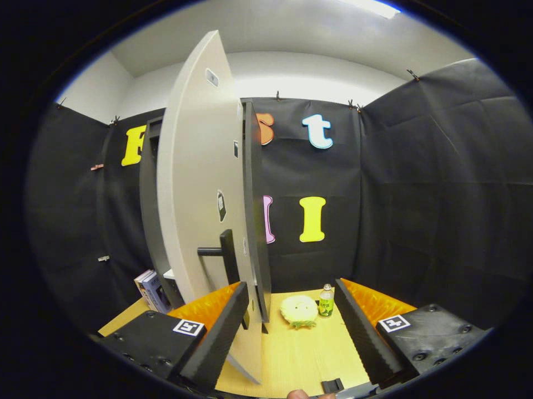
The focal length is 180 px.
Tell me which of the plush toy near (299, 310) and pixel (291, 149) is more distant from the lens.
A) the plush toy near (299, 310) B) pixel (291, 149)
B) pixel (291, 149)
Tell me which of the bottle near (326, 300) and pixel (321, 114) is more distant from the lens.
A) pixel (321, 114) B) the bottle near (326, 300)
A) pixel (321, 114)
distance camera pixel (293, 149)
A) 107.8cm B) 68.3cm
A) 107.8cm
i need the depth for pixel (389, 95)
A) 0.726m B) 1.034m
A) 0.726m
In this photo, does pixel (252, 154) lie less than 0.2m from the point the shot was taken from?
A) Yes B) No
B) No
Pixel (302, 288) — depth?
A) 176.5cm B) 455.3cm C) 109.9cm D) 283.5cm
C) 109.9cm
